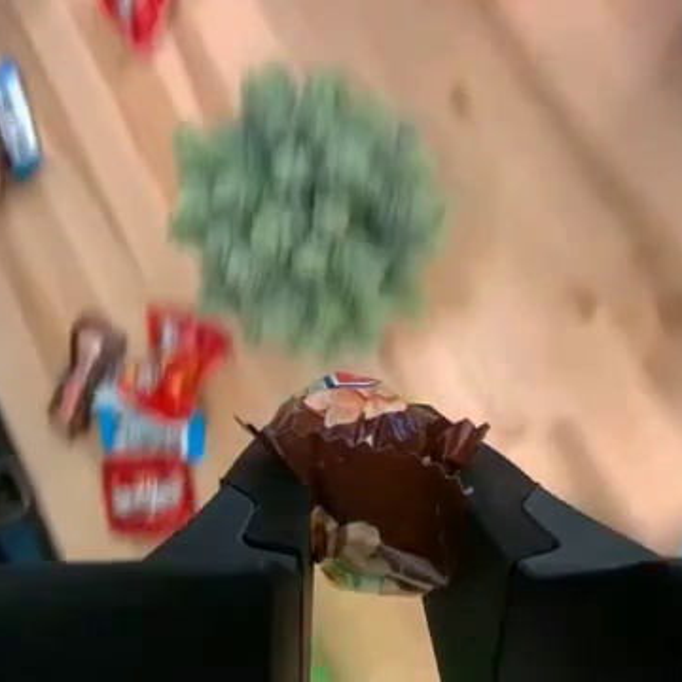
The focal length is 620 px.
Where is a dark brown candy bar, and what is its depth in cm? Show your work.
Location: (99, 341)
Edge pixels: (57, 424), (107, 322)
Size in pixels = √((107 − 57)² + (424 − 322)²) = 114 px
True size ≈ 8.9 cm
Distance from the camera = focal length × true size ÷ size in pixels = 620 × 8.9 ÷ 114 = 48.4 cm
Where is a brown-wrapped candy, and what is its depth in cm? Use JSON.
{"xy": [376, 453], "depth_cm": 8.5}
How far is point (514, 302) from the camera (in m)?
0.372
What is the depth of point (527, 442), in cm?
37.0
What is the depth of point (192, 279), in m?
0.458
